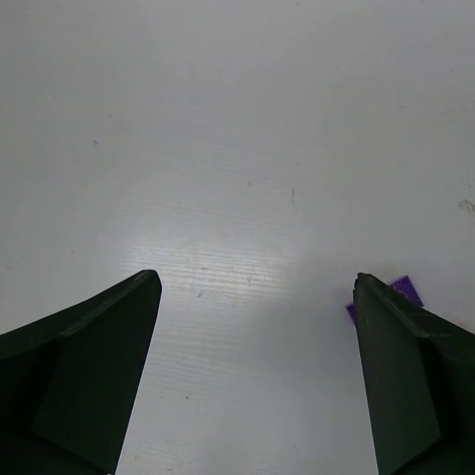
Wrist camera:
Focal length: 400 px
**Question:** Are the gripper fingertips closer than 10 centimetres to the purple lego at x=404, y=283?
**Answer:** No.

